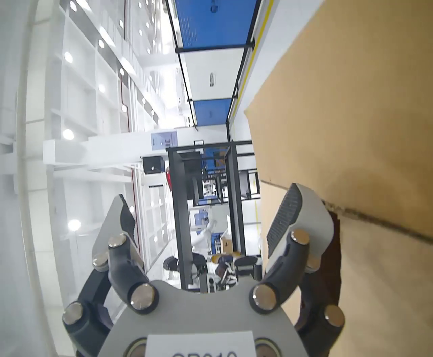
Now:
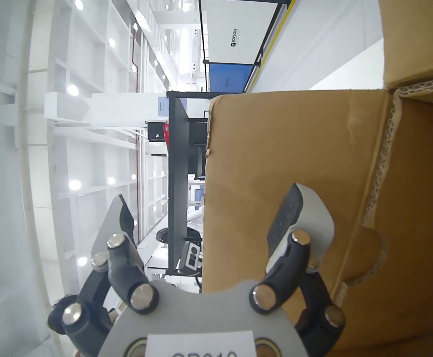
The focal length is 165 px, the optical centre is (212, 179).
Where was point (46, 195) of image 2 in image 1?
[47, 239]
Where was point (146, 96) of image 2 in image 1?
[139, 135]
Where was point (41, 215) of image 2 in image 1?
[42, 260]
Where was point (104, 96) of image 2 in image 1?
[98, 137]
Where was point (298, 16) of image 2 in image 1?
[262, 55]
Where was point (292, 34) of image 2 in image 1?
[259, 70]
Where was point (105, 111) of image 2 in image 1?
[101, 150]
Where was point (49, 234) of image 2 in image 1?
[52, 278]
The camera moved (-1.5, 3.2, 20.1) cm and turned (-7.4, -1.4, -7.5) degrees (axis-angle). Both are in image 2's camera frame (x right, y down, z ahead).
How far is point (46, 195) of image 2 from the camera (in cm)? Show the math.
Match in image 1: (47, 239)
Lens distortion: too large to triangulate
Depth ~ 334.1 cm
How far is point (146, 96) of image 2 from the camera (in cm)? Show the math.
Match in image 1: (139, 135)
Lens distortion: small
Corrected for the turn = (139, 135) rotated by (7.4, 1.4, 7.5) degrees = (148, 102)
Parallax in y = 102 - 96 = 6 px, too small to triangulate
Depth ~ 375.9 cm
